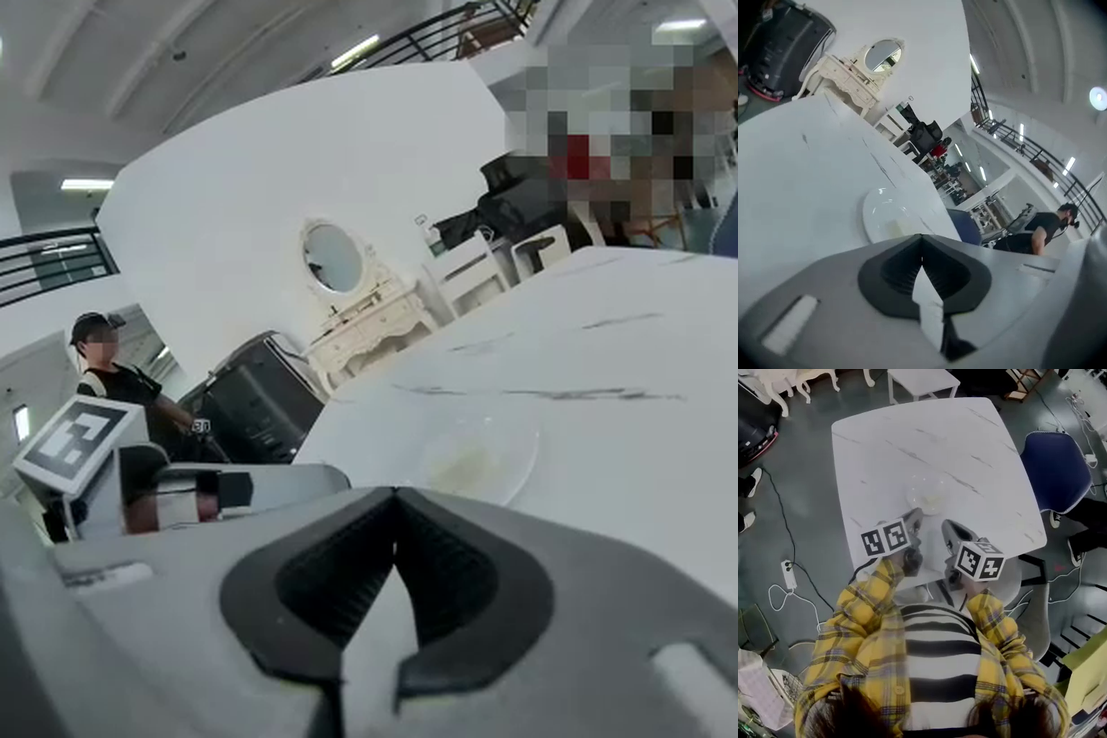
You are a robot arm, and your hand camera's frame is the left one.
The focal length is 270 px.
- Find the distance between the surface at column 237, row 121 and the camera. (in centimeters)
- Somewhere near 163.3 centimeters.
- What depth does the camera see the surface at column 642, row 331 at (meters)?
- Approximately 0.189 meters.
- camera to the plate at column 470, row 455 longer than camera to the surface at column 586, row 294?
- no
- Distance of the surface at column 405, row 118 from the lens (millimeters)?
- It's 1454 millimeters away.
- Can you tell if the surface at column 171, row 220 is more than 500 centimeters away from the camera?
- no
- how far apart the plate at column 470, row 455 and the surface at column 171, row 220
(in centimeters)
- My estimate is 303.3 centimeters.
